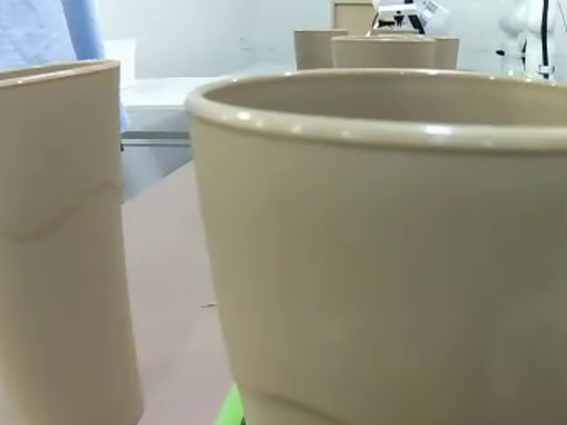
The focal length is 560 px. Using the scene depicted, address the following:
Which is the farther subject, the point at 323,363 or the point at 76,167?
the point at 76,167

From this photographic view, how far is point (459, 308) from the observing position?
60 millimetres

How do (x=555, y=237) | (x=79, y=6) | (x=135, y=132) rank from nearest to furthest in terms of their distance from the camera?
(x=555, y=237), (x=79, y=6), (x=135, y=132)

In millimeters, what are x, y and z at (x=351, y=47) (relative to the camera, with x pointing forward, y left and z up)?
(426, -51, 130)

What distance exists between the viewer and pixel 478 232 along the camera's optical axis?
5.6 cm

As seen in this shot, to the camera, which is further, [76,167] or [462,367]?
[76,167]

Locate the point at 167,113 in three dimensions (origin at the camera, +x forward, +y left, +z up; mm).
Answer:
(1292, 277, 230)

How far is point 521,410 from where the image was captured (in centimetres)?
6.8

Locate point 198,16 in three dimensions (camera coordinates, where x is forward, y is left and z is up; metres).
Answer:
(2.759, 0.460, 1.002)

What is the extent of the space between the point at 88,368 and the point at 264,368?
0.166m

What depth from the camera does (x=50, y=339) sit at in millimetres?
204

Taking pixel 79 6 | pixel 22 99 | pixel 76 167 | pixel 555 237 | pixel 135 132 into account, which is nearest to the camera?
pixel 555 237

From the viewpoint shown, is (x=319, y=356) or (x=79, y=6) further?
(x=79, y=6)

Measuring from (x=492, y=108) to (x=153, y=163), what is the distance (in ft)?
7.041

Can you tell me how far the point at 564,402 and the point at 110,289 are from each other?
187 mm

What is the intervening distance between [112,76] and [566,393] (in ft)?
0.597

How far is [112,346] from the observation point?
226 millimetres

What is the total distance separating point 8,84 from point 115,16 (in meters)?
2.079

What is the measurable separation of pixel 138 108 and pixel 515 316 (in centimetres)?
133.1

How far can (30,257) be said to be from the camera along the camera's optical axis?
0.623 ft

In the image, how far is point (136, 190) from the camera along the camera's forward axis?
2.230 metres

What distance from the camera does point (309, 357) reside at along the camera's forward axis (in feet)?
0.233

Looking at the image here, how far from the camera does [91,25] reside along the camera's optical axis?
71.8 cm
